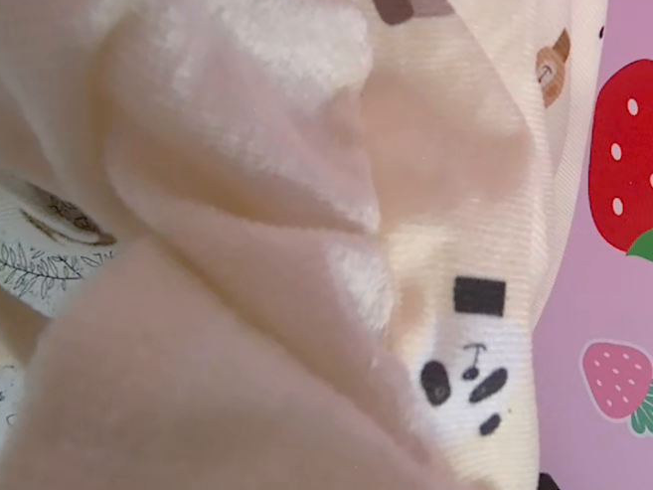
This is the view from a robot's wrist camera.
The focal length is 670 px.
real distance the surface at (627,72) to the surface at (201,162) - 61.0 cm
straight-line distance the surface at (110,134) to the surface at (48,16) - 1.5 cm
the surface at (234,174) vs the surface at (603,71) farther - The surface at (603,71)
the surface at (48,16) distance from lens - 8.8 cm
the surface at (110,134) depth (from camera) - 9.1 cm
